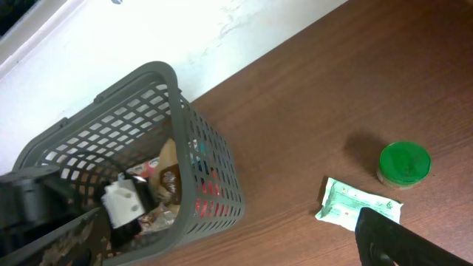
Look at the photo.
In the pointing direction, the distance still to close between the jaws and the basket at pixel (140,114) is 391 millimetres.
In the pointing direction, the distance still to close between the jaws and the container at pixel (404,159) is 246 millimetres.
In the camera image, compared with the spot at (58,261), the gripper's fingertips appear higher.
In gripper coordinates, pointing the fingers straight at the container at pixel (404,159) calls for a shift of 261 millimetres to the right and 120 millimetres down.
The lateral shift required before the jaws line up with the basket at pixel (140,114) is 196 millimetres to the left.
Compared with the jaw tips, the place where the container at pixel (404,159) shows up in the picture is higher.
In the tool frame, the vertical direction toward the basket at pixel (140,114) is down.
